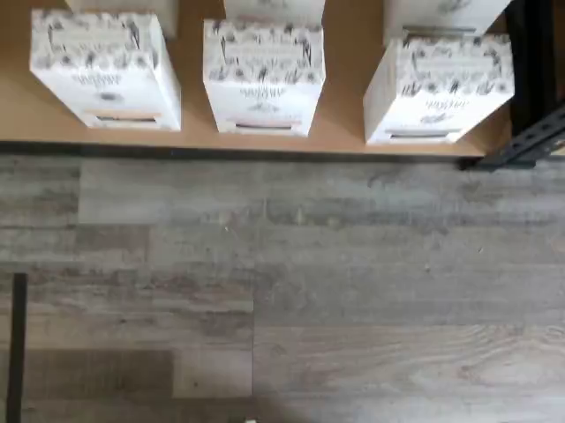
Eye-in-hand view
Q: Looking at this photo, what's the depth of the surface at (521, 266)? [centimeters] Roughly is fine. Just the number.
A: 77
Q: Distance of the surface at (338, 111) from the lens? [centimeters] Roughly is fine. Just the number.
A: 72
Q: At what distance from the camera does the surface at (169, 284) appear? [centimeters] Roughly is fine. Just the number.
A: 74
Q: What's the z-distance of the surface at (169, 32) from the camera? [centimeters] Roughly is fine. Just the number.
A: 70
